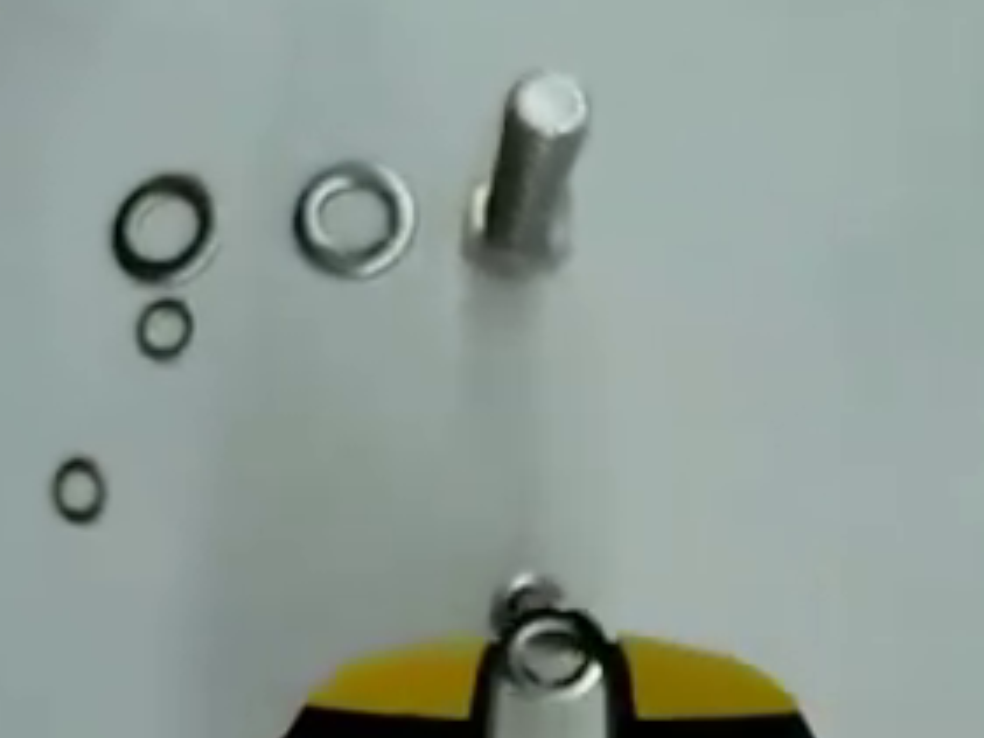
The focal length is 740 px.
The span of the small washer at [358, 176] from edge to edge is 3 centimetres.
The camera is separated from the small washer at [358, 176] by 21 centimetres.
